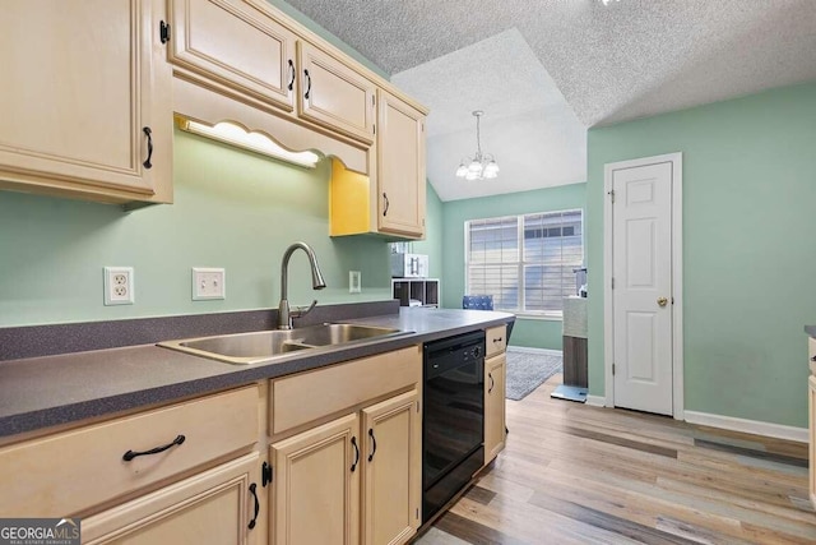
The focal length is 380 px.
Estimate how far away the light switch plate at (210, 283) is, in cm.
153.2
